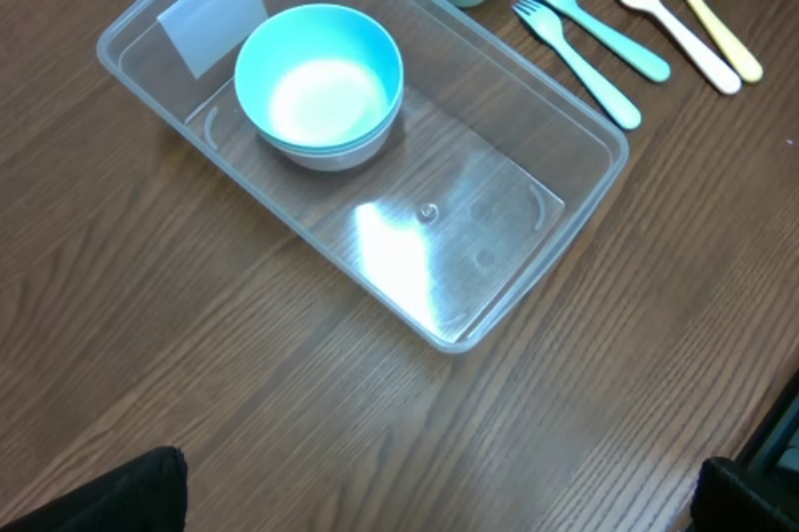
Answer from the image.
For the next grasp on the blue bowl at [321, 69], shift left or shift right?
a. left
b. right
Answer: a
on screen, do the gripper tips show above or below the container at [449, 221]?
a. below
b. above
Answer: a
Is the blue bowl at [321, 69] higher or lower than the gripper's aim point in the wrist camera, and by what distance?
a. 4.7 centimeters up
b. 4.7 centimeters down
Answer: a
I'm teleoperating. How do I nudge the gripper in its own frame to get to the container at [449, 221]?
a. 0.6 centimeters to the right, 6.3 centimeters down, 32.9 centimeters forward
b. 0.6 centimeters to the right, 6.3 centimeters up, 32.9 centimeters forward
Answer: a
